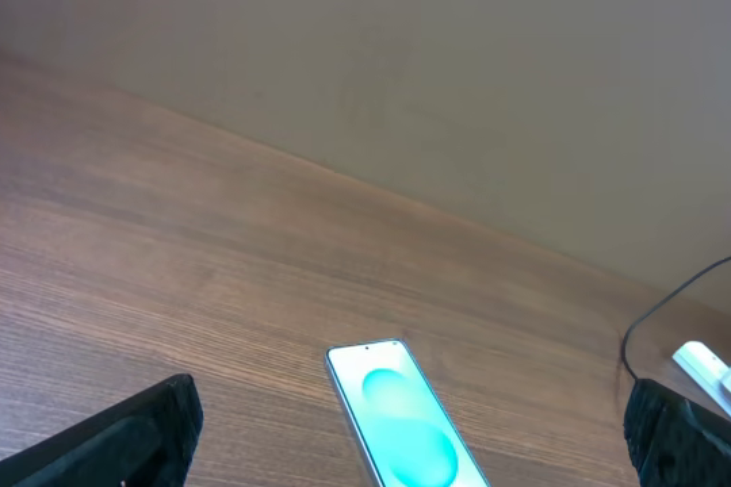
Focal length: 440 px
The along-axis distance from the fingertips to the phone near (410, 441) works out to 13cm.
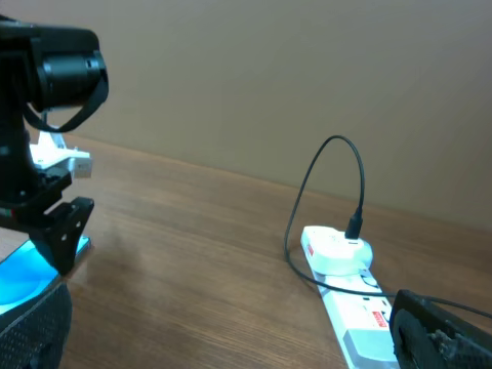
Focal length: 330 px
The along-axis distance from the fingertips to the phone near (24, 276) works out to 19cm.
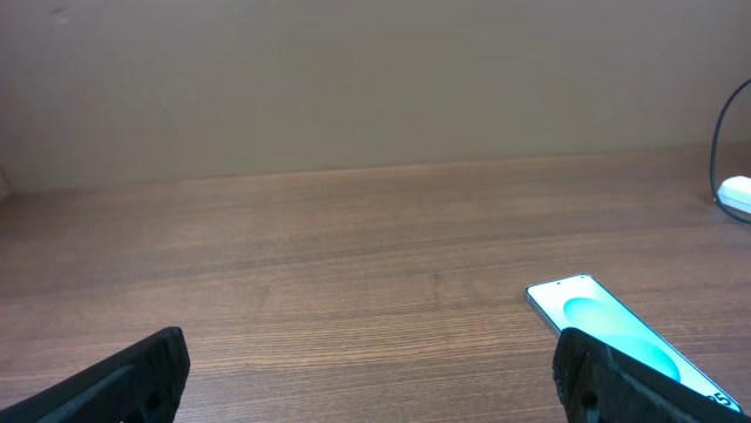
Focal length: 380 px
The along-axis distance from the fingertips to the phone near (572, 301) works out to 19cm.
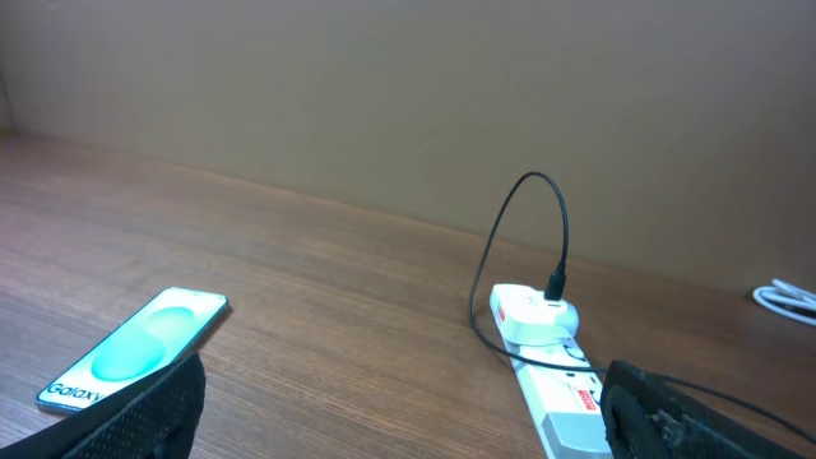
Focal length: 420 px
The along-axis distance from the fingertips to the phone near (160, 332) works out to 21cm.
